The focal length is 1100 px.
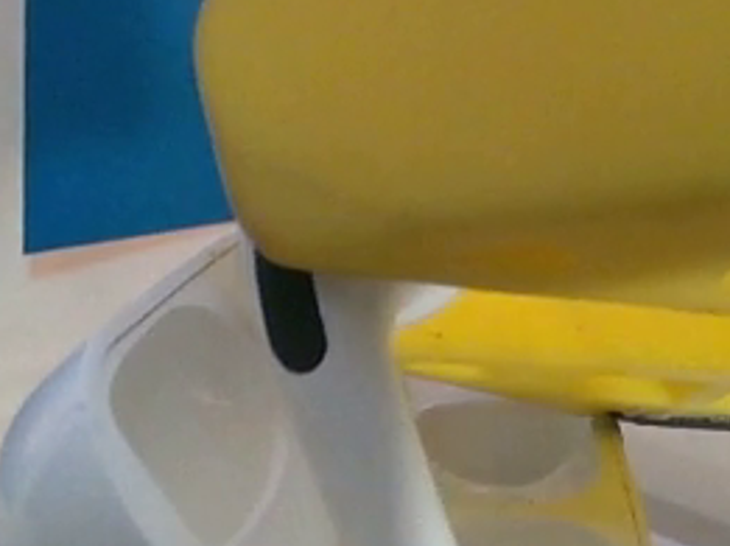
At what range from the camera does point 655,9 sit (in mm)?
39

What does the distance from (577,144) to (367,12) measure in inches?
0.49

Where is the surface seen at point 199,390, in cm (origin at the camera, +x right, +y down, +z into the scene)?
(-1.0, 0.7, 6.8)

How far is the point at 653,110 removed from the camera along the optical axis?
39 millimetres

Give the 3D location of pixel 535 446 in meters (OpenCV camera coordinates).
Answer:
(0.013, 0.013, 0.082)

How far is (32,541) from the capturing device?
5.7cm

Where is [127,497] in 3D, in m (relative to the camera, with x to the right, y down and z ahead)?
(-0.011, 0.011, 0.054)

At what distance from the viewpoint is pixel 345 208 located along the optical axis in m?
0.050

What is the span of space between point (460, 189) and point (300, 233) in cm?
1.0

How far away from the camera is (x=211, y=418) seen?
0.219 ft

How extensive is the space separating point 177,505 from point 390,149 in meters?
0.023

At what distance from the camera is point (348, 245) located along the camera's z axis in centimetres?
5.1

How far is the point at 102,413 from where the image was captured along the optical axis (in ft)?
0.187

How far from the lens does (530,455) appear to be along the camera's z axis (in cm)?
8.1

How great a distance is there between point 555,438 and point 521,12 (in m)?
0.046

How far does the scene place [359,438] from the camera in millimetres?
61

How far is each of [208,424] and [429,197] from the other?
2.6 cm
